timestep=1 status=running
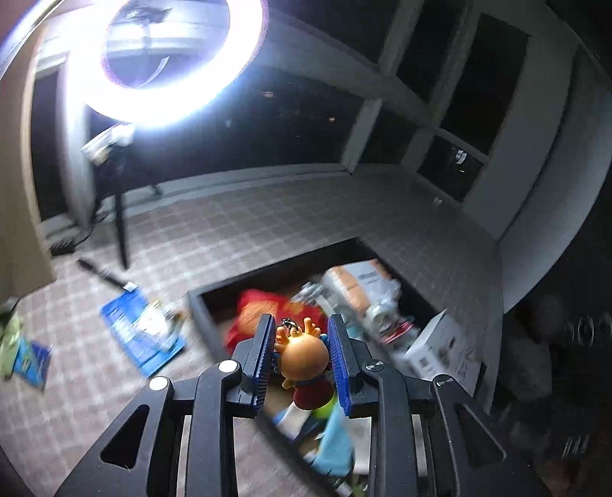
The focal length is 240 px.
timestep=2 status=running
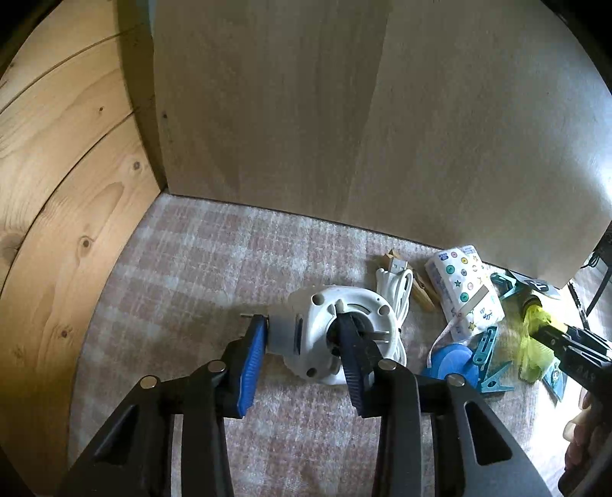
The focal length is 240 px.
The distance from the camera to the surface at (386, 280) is 6 in.
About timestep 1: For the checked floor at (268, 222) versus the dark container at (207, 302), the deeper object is the checked floor.
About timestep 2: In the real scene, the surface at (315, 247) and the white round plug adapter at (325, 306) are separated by 4 in, point to point.
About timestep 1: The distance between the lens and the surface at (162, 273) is 12 in.
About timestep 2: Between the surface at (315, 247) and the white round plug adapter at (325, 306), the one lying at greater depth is the surface at (315, 247).
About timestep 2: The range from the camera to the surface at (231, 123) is 6 in.
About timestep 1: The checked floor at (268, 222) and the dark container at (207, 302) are 10 in apart.
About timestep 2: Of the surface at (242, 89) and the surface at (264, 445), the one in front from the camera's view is the surface at (264, 445).
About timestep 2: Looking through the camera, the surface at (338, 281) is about 7 in away.
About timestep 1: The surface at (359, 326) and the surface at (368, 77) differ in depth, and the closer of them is the surface at (359, 326).
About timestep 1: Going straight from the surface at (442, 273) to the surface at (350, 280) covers 15 in.
